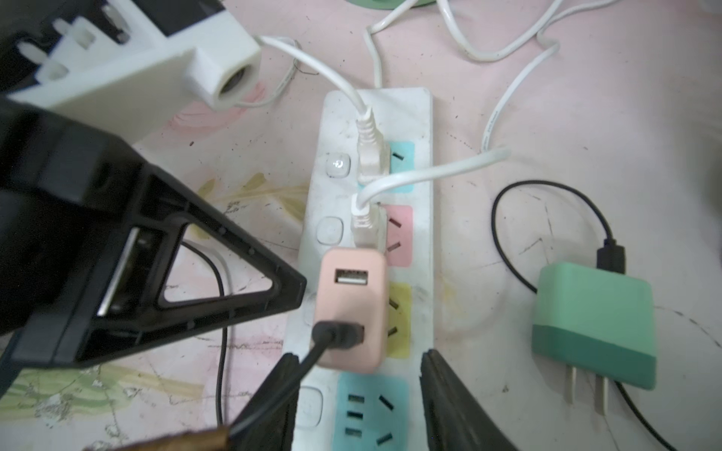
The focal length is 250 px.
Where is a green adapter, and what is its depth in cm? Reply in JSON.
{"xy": [593, 327], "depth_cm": 11.8}
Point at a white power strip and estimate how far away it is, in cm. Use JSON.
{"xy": [424, 234], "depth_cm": 14.1}
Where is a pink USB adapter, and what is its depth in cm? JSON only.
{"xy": [351, 308], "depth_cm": 9.0}
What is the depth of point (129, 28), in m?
0.098
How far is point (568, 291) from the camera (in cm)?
12.5
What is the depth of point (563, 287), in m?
0.127
